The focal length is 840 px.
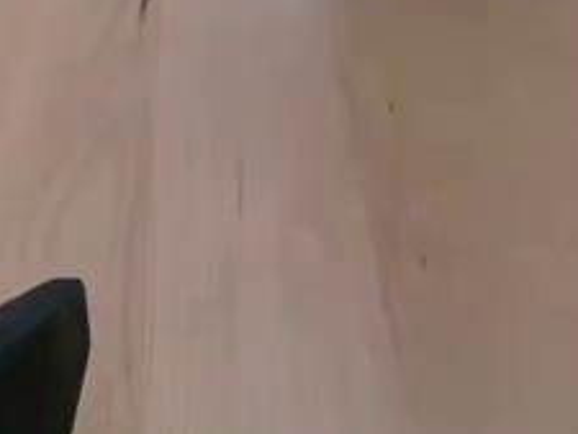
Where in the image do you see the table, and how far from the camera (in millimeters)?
[283, 168], 192 millimeters

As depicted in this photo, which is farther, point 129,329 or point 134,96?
point 134,96

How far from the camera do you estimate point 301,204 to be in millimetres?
184

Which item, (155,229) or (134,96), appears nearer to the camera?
(155,229)

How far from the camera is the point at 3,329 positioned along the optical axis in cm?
8.8

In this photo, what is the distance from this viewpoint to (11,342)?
8.5 cm

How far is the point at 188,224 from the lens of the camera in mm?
182

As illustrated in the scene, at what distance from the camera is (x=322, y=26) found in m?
0.224

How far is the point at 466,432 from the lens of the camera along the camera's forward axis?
15.0cm

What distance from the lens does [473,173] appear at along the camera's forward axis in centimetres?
18.9

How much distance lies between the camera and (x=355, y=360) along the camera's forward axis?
6.27 inches

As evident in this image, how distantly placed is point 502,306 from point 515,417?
2.4 centimetres

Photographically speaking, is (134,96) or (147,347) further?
(134,96)

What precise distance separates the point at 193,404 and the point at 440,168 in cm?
7.8

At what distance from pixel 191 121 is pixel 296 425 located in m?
0.083

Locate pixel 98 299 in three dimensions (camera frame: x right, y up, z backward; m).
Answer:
(-0.039, -0.017, -0.170)

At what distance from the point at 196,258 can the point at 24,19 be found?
0.330 ft

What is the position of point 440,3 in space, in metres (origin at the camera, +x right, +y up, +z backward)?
(0.042, 0.059, -0.230)
